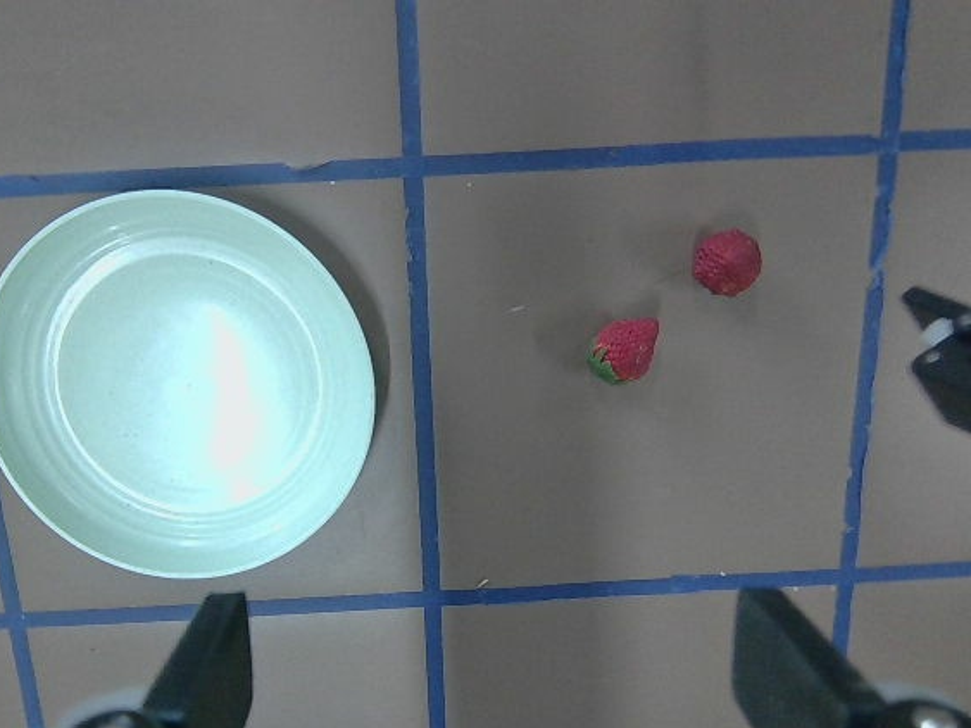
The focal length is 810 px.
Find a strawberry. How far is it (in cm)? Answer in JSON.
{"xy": [620, 357], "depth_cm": 40.4}
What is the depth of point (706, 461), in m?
0.450
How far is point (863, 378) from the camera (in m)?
0.438
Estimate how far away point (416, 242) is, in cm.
41.4
